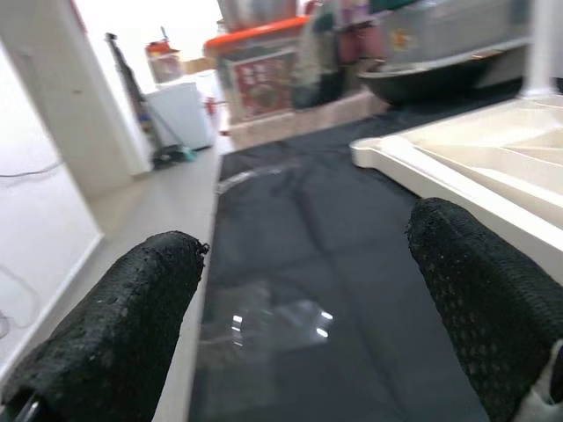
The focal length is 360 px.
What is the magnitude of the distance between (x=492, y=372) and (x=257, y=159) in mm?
686

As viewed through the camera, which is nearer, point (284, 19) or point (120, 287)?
point (120, 287)

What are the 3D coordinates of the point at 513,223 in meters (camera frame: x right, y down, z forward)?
(0.199, 0.015, 0.309)

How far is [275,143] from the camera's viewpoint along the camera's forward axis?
0.808 meters

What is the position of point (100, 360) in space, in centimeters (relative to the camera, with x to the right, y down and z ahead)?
(-2.9, 2.5, 5.7)

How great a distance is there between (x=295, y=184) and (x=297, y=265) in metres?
0.219

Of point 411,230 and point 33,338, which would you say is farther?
point 33,338

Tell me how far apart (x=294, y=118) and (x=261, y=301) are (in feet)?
2.785

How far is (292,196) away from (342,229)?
13.3 cm

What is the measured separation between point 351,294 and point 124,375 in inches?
10.91

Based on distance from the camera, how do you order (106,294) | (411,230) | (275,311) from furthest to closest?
1. (275,311)
2. (411,230)
3. (106,294)

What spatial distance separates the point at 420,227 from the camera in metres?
0.094

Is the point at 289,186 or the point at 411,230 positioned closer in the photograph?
the point at 411,230

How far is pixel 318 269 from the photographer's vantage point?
0.365m

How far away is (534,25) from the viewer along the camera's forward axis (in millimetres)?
572

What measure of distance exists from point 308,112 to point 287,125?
0.076 metres

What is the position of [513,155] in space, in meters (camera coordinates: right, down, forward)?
(0.279, -0.063, 0.435)

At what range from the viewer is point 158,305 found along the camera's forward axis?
74 mm

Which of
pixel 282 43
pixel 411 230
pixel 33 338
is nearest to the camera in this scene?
pixel 411 230

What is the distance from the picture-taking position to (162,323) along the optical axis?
2.94 inches

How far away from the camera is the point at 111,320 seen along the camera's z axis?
6.1 cm

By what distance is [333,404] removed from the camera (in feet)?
0.761

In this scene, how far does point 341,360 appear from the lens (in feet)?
0.853
